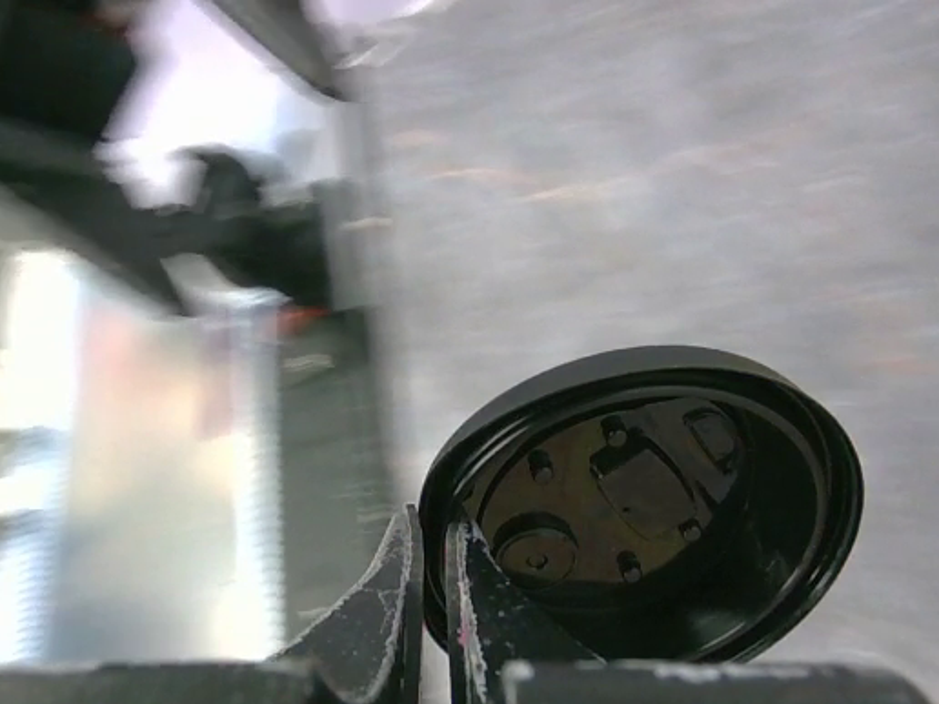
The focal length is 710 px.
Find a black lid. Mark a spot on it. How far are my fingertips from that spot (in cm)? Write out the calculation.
Where the fingertips would meet: pixel (438, 537), depth ≈ 14.9 cm
Black lid: pixel (663, 492), depth ≈ 15.9 cm
Ahead = object depth − fingertip depth = 15.9 − 14.9 = 1.0 cm
Right of the fingertips ≈ 5.0 cm
Down from the fingertips ≈ -0.9 cm
Total distance = √(ahead² + right² + down²) = √(1.0² + 5.0² + (-0.9)²) = 5.2 cm
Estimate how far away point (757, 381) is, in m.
0.13
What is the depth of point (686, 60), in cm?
48.1
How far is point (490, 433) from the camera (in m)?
0.13
